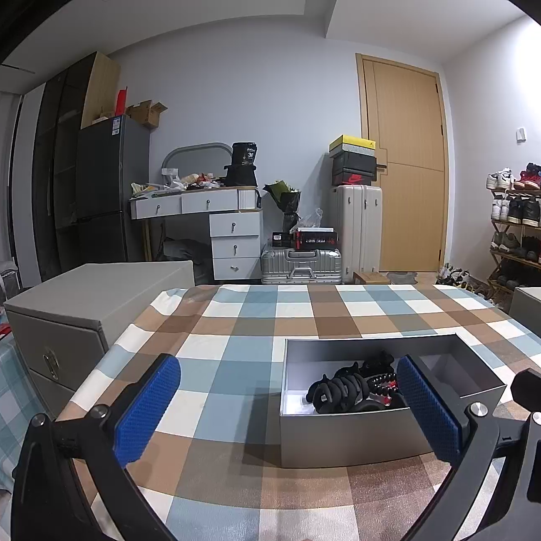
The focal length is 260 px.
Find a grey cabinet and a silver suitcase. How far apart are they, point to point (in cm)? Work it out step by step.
Grey cabinet: pixel (92, 299), depth ≈ 35.8 cm
Silver suitcase: pixel (301, 262), depth ≈ 146.8 cm
Offset in the image plane ≈ 44.8 cm
Depth offset = 146.8 - 35.8 = 111.0 cm
Total distance = √(offset in the image plane² + depth offset²) = √(44.8² + 111.0²) = 119.7 cm
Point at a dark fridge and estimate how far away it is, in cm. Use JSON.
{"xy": [111, 187], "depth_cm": 145.7}
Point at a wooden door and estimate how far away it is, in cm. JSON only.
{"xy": [407, 166], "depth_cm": 194.2}
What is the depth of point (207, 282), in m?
1.81
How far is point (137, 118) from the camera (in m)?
1.57
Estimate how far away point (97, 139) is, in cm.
131.8
